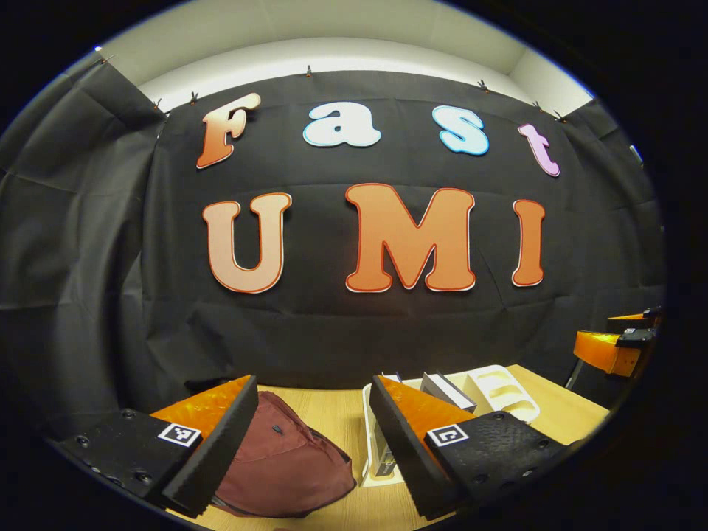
The spot at pixel (x=302, y=169) — depth?
(a) 51.4 in
(b) 24.2 in
(c) 16.6 in
(d) 35.2 in
=> (b) 24.2 in
Let me check the distance from the spot at pixel (x=441, y=251) to the spot at pixel (x=209, y=160).
(a) 54.5 in
(b) 95.7 in
(c) 31.0 in
(d) 17.6 in
=> (c) 31.0 in
Is the spot at pixel (x=209, y=160) less than 13 in away from where the picture was taken?
(a) No
(b) Yes
=> (a) No
What's the z-distance of the spot at pixel (x=191, y=226) from the camera?
(a) 13.7 in
(b) 43.4 in
(c) 77.1 in
(d) 24.4 in
=> (d) 24.4 in
Estimate, in the real 3D scene, the distance from the spot at pixel (x=113, y=313) to the spot at pixel (x=191, y=226).
(a) 2.4 in
(b) 17.3 in
(c) 4.6 in
(d) 8.9 in
=> (b) 17.3 in
